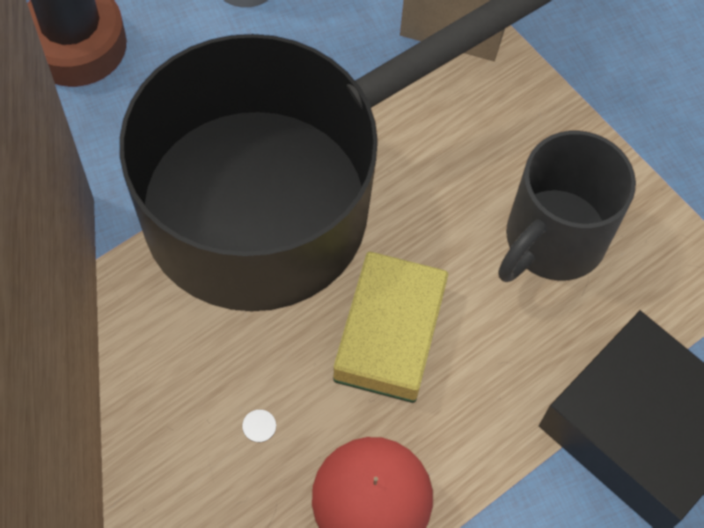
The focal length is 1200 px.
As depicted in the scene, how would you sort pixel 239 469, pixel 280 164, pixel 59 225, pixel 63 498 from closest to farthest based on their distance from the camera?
pixel 63 498 → pixel 59 225 → pixel 239 469 → pixel 280 164

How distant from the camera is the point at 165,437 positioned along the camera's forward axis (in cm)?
79.9

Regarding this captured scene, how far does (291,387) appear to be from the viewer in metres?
0.82

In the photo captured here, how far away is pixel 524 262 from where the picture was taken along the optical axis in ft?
2.74

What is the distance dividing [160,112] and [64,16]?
0.10 m

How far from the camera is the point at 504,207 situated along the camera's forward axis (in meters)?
0.88

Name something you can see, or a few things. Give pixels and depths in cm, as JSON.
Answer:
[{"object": "pot", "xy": [268, 157], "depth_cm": 88.9}, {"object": "coin", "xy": [259, 426], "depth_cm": 80.3}, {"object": "mug", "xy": [572, 194], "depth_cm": 88.4}, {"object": "sponge", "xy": [390, 326], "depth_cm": 80.6}]

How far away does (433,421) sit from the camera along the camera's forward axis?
810 mm

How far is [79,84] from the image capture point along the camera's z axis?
0.91m

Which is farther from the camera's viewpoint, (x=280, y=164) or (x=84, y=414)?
(x=280, y=164)

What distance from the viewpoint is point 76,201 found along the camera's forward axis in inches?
30.84

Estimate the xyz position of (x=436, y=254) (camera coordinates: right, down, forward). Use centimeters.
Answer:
(6.0, -0.7, 86.4)

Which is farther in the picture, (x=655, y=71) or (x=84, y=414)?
(x=655, y=71)

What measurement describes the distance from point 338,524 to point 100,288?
0.25 metres

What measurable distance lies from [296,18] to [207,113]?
0.12m

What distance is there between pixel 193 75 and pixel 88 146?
0.11 meters

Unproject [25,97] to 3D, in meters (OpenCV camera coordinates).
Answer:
(-0.173, -0.088, 0.637)

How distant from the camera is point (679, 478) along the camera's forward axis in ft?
2.46
